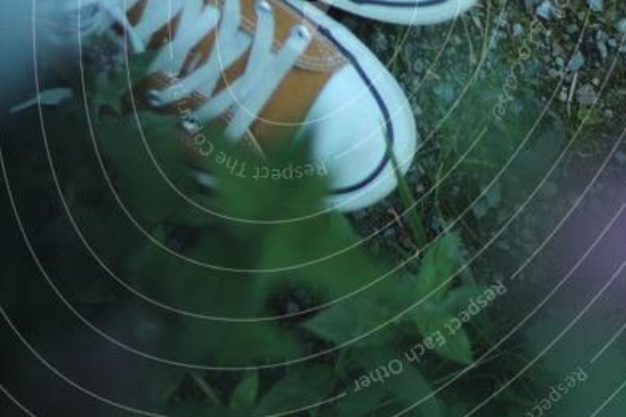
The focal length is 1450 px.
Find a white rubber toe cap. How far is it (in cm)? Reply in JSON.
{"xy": [358, 123], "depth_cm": 71.2}
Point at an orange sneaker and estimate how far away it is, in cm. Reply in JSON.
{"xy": [248, 63], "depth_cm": 70.8}
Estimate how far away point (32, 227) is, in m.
0.691
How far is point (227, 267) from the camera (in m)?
0.700
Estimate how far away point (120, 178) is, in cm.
69.5
